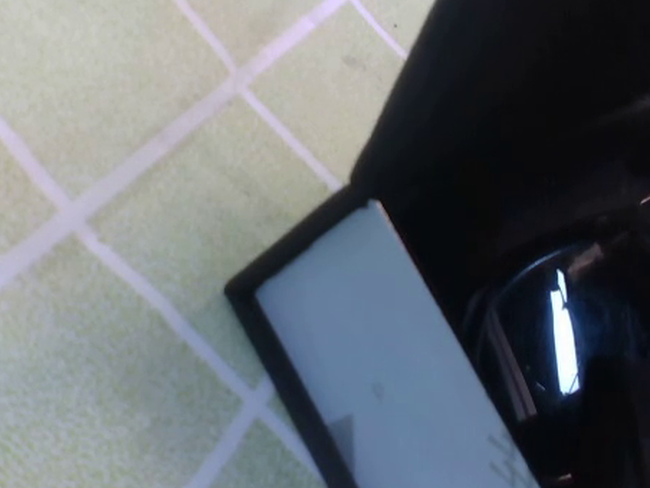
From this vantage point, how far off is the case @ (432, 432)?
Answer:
0.122 m
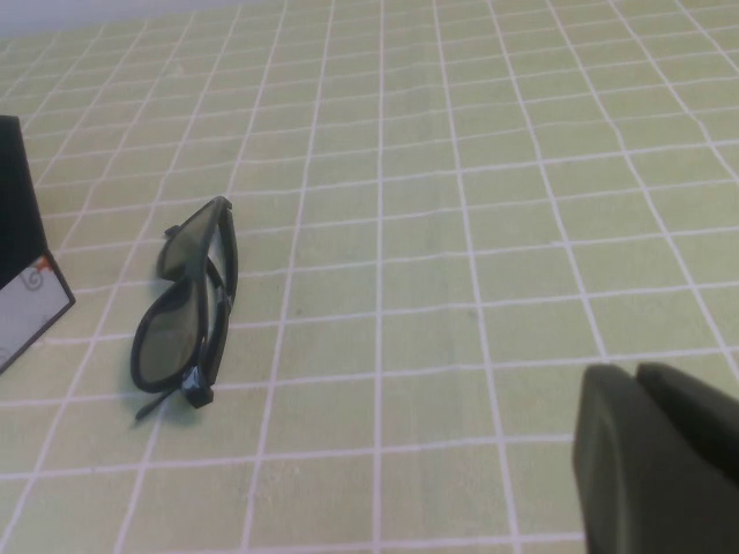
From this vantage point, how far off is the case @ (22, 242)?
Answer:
0.349 m
